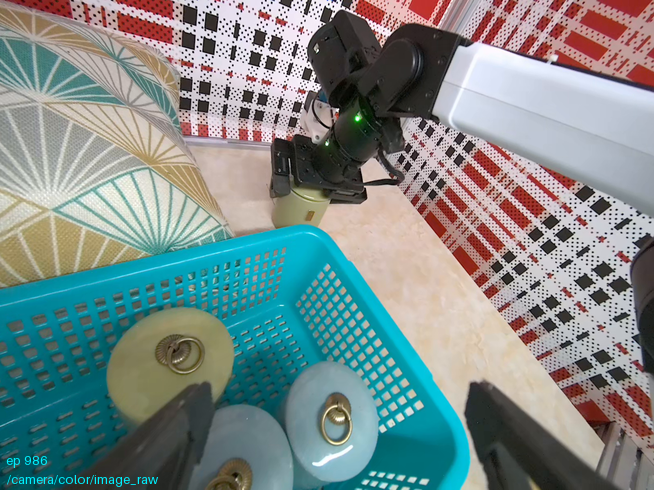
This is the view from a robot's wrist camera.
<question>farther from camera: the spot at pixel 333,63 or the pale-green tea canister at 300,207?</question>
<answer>the pale-green tea canister at 300,207</answer>
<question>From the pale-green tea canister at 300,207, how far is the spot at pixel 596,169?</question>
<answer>316 mm</answer>
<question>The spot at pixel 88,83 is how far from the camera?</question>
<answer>251 mm</answer>
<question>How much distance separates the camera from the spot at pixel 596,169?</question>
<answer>171 mm</answer>
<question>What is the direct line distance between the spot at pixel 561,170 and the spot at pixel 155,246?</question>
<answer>312 mm</answer>
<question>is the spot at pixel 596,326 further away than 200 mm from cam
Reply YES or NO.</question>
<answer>YES</answer>
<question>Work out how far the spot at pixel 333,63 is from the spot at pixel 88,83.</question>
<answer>224 mm</answer>
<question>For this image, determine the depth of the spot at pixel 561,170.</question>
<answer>185 mm</answer>
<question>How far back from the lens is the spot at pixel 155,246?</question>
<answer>233 mm</answer>
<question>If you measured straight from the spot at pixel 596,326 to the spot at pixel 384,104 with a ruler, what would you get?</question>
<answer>563 mm</answer>
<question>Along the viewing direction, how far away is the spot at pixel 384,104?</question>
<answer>242 mm</answer>
